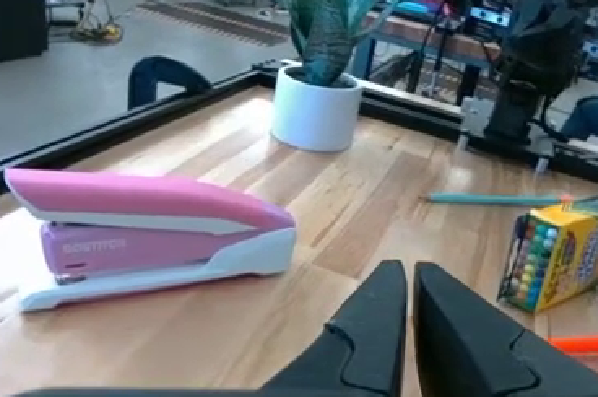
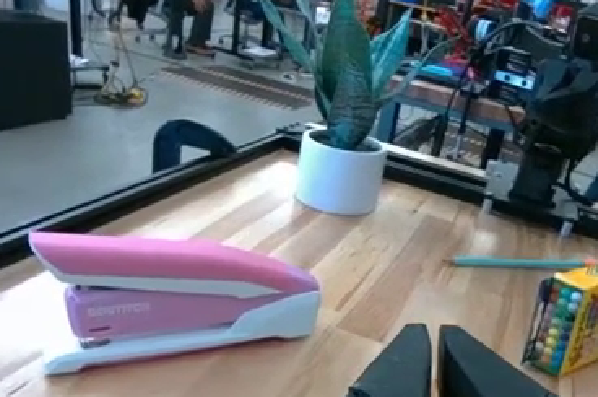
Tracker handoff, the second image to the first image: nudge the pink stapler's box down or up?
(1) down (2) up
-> (2) up
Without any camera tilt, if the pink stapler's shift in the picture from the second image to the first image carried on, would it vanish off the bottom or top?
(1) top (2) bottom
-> (1) top
